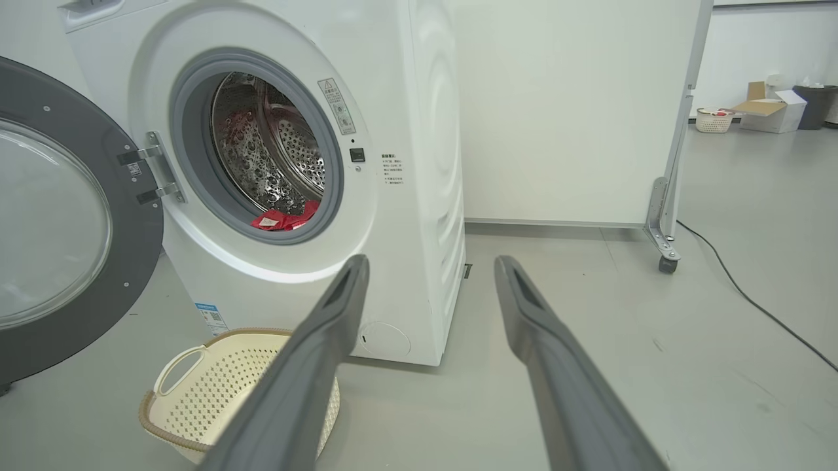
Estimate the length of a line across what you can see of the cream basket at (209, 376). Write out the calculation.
True span ≈ 22.5 cm
Edge pixels: (164, 441), (243, 329)
Span in the image = √((243 − 164)² + (441 − 329)²) = 137 px
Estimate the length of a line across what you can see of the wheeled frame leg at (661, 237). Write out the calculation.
True span ≈ 23.8 cm
Edge pixels: (653, 187), (667, 272)
Span in the image = √((667 − 653)² + (272 − 187)²) = 86 px
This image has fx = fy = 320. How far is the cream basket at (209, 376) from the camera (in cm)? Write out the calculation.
Depth = focal length × true span ÷ span in the image = 320 × 22.5 ÷ 137 = 52.6 cm
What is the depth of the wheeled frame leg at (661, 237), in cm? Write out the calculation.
Depth = focal length × true span ÷ span in the image = 320 × 23.8 ÷ 86 = 88.6 cm
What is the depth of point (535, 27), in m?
0.766
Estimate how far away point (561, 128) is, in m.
0.857
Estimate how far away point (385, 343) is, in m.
0.632
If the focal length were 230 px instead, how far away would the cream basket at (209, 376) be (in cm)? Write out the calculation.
Depth = focal length × true span ÷ span in the image = 230 × 22.5 ÷ 137 = 37.8 cm
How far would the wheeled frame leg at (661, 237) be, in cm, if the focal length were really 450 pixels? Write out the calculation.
Depth = focal length × true span ÷ span in the image = 450 × 23.8 ÷ 86 = 124.5 cm
